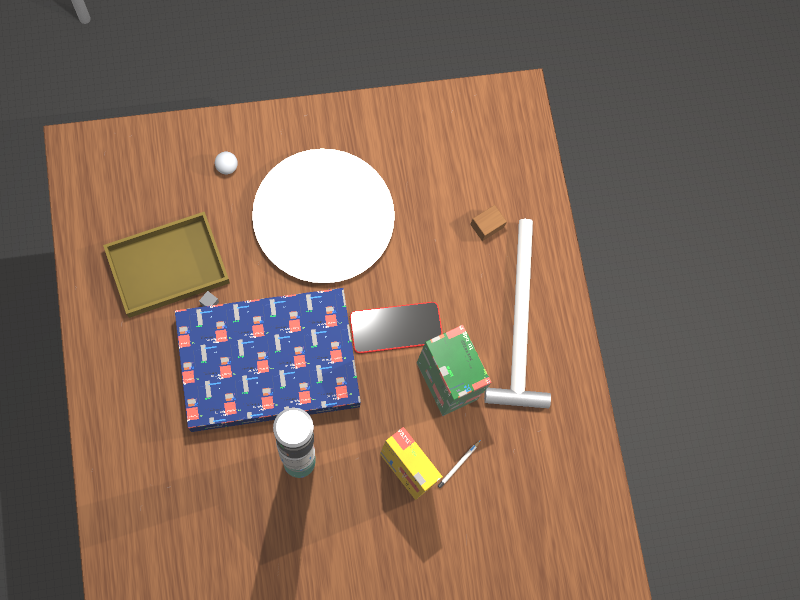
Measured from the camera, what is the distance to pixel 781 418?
2720 mm

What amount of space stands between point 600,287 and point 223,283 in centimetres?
117.4

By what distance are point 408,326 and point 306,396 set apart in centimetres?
22.0

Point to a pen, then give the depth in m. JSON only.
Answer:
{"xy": [458, 465], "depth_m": 1.869}

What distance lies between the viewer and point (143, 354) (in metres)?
1.89

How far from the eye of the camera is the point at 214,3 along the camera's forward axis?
2.90 meters

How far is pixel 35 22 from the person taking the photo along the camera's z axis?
2848mm

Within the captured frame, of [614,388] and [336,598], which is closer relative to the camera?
[336,598]

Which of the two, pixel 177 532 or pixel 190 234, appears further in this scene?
pixel 190 234

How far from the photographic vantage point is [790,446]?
2704mm

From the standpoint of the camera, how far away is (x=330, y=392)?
6.041 feet

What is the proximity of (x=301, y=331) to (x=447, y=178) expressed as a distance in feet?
1.30

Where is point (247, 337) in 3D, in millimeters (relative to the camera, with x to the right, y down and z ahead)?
(-254, 62, 1855)

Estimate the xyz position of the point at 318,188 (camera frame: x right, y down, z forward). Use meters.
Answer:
(-0.145, -0.198, 1.979)

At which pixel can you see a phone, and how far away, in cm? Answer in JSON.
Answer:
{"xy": [394, 327], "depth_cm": 192.0}

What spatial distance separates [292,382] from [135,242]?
1.238ft

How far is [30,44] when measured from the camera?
2831 millimetres

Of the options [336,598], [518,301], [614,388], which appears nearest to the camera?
[336,598]

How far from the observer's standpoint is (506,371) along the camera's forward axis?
1.92 meters
